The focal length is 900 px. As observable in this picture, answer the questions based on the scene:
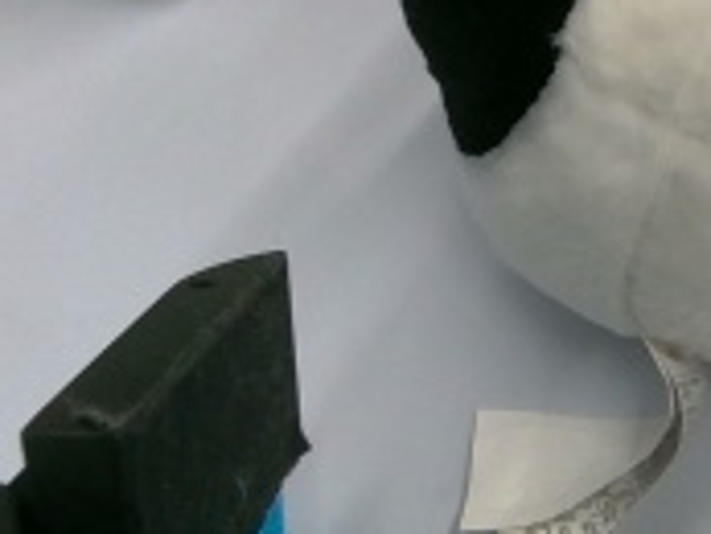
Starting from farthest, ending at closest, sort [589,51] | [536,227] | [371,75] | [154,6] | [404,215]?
1. [154,6]
2. [371,75]
3. [404,215]
4. [536,227]
5. [589,51]

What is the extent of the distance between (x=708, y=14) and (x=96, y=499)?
13.0cm

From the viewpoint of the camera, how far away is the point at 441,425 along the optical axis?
0.226 metres

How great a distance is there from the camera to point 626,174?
16.4 centimetres

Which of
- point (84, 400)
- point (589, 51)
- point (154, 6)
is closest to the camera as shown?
point (84, 400)

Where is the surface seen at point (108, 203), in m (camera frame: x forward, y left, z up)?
(0.281, 0.070, 0.019)

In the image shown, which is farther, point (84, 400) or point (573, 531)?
point (573, 531)

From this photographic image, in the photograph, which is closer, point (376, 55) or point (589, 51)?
point (589, 51)

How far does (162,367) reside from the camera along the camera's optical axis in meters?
0.079

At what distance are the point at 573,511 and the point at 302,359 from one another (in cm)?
8.1

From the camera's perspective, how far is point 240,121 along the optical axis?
0.290m

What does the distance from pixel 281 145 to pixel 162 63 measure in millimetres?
56

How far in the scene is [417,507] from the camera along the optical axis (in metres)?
0.217

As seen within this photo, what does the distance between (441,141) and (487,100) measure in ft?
0.318

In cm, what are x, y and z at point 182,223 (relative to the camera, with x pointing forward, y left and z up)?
(27.3, 4.8, 1.3)

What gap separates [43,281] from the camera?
271 millimetres

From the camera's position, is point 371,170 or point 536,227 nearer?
point 536,227

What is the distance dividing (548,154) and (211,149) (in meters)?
0.139

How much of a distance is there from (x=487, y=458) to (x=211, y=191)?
0.117 m

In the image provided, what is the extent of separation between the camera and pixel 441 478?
219 millimetres

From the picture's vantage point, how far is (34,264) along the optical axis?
275mm

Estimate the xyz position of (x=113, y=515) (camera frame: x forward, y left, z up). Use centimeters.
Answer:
(7.3, 1.8, -1.9)

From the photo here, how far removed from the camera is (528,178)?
0.179 meters
